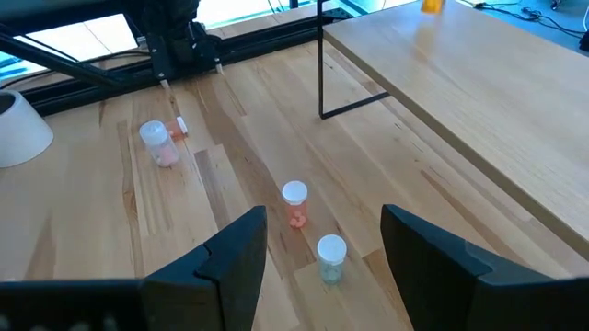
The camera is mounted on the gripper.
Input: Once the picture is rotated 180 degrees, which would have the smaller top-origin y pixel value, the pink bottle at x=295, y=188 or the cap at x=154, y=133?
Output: The pink bottle
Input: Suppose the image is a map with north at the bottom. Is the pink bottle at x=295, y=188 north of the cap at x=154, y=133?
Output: Yes
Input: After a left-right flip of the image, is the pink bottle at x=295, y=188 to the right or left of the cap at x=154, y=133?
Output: Left
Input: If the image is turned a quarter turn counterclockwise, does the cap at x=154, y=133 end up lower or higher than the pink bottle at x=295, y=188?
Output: Lower
